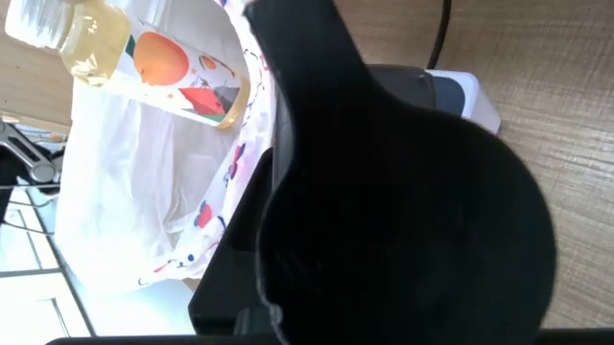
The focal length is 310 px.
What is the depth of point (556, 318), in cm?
14.8
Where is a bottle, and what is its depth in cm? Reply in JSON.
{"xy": [129, 60], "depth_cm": 24.0}
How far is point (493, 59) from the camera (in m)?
0.19
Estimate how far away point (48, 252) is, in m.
2.31
